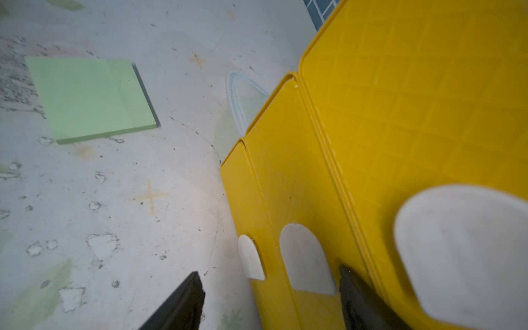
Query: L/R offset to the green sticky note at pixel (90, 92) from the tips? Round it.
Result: Left by 0.18 m
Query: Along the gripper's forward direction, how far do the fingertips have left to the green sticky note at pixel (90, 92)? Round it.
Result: 0.13 m
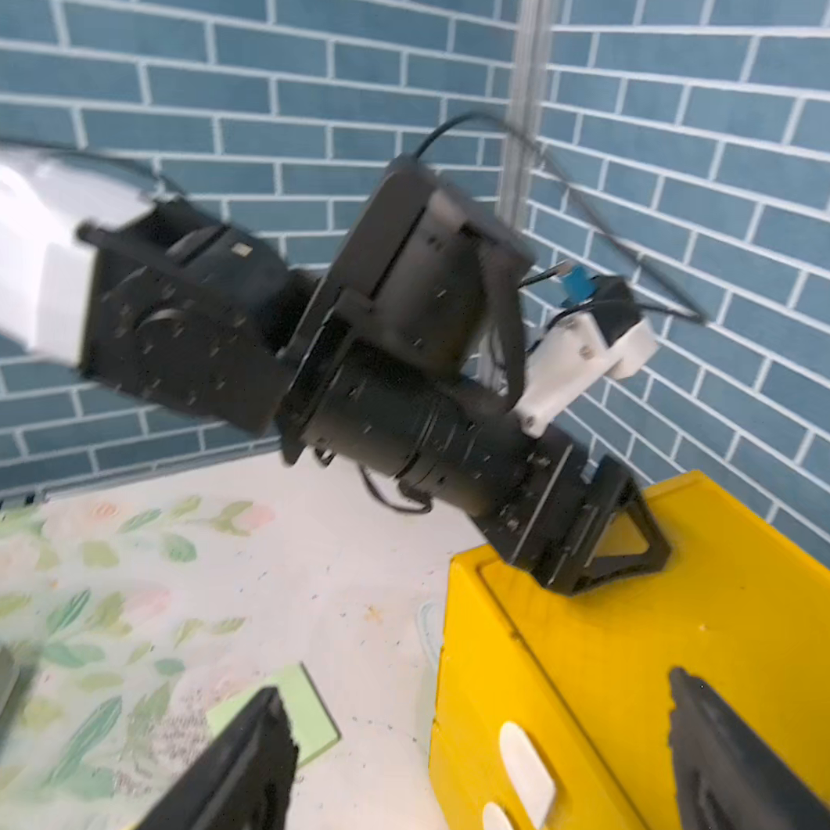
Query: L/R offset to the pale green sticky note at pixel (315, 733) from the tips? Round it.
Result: Left by 0.13 m
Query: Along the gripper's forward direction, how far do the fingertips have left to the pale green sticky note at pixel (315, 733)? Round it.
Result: 0.21 m
